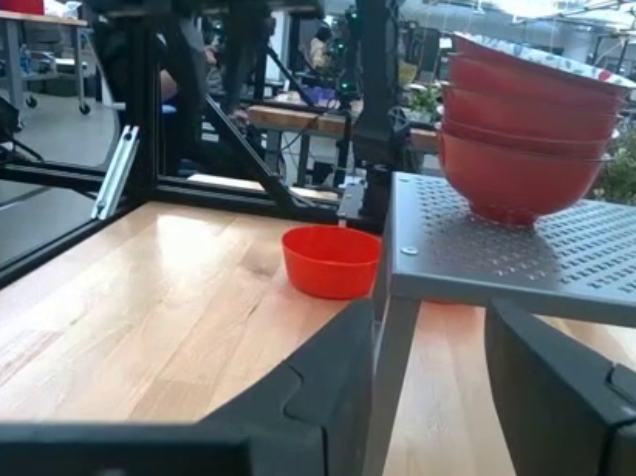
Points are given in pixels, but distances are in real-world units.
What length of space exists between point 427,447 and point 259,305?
24.7 cm

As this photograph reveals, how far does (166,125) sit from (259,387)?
0.821m

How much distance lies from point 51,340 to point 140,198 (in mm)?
395

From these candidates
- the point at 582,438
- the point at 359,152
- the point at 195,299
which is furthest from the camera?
the point at 359,152

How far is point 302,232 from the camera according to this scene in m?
0.650

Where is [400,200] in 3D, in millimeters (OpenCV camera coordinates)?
(60, -27, 358)

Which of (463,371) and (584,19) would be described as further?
(584,19)

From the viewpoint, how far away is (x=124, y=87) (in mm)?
777

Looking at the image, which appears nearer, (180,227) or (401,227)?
(401,227)

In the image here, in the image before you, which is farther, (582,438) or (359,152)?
(359,152)

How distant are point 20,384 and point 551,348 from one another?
1.374 ft

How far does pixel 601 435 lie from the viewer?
56mm

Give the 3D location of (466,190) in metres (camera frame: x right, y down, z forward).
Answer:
(0.104, -0.033, 0.340)

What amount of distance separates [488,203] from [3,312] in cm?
43.9

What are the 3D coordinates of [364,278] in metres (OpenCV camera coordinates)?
(0.055, 0.047, 0.577)

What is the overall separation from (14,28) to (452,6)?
10.327ft

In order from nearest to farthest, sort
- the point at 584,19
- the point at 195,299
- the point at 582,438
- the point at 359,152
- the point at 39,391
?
the point at 582,438
the point at 39,391
the point at 195,299
the point at 359,152
the point at 584,19

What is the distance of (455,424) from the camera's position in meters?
0.397

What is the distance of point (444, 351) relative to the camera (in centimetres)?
50.4

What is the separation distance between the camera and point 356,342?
81 millimetres

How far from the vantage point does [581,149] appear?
29.8cm

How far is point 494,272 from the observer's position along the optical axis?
0.243 m

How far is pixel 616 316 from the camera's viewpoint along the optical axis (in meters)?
0.224
